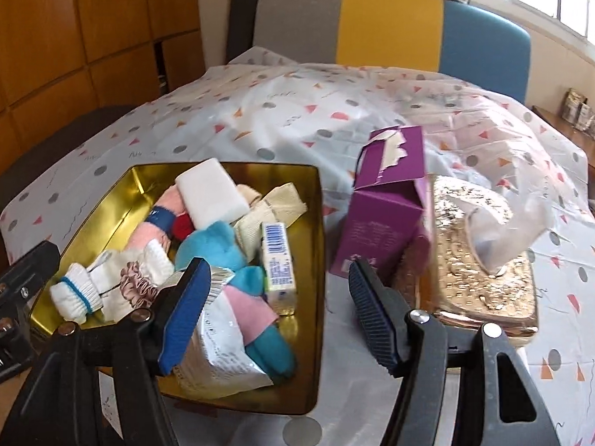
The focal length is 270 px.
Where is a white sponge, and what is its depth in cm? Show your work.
Location: (211, 192)
Edges: (186, 208), (234, 183)
Size in pixels = √((234 − 186)² + (208 − 183)²) = 54 px
Actual size ≈ 5.9 cm
Depth = focal length × actual size ÷ size in pixels = 270 × 5.9 ÷ 54 = 29.5 cm
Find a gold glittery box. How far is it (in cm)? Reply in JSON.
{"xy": [462, 277], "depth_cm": 15.0}
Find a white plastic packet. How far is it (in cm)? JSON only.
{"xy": [224, 352], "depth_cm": 14.9}
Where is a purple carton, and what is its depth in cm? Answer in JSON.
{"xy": [386, 199], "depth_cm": 19.5}
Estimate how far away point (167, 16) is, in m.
1.118
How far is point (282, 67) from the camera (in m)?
0.873
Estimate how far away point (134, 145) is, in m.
0.529
